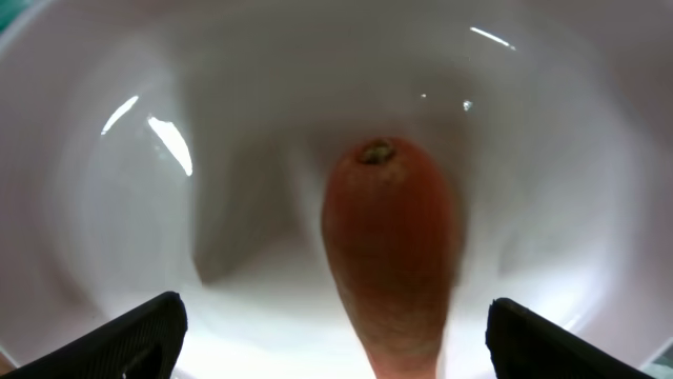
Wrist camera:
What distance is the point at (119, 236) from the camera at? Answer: Maybe 93 millimetres.
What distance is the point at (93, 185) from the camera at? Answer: Maybe 84 millimetres.
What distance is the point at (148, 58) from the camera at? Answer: Maybe 70 millimetres.
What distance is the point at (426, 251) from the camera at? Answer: Maybe 81 millimetres.
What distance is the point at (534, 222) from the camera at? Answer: Maybe 96 millimetres.
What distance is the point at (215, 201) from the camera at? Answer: Maybe 90 millimetres.
